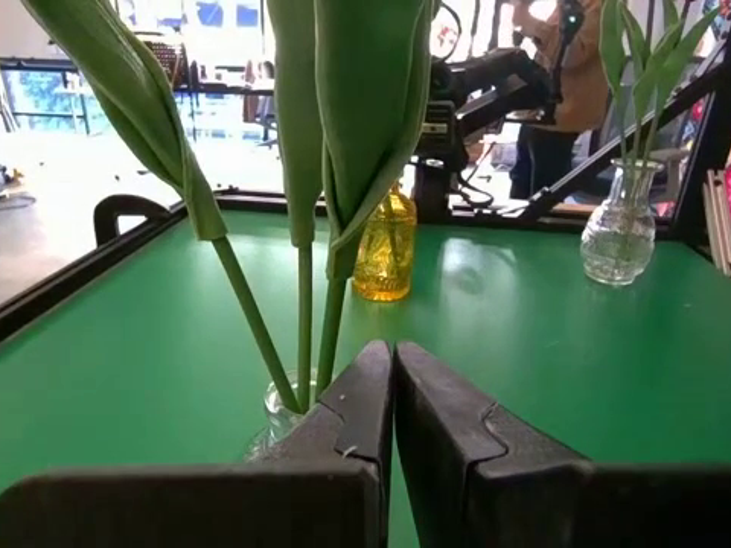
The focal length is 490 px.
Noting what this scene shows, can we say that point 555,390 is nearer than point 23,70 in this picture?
Yes

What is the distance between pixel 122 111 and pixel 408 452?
0.313ft

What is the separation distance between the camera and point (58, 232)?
3007mm

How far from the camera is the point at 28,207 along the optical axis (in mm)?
3403

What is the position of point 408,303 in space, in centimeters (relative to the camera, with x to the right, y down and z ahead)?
(4.3, 3.0, 50.4)

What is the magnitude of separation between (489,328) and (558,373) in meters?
0.08

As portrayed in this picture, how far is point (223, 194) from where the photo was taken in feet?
2.62

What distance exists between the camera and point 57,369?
36.7 centimetres

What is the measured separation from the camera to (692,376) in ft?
1.34

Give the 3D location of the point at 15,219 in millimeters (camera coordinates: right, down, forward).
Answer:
(-2331, -361, 3169)

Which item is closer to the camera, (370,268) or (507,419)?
(507,419)

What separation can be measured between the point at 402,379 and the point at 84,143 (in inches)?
208.93

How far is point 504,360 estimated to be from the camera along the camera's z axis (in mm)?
417

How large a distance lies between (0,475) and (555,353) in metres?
0.41

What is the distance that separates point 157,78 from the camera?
109 millimetres

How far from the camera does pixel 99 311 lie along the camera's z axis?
0.45 meters

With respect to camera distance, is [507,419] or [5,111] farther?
[5,111]
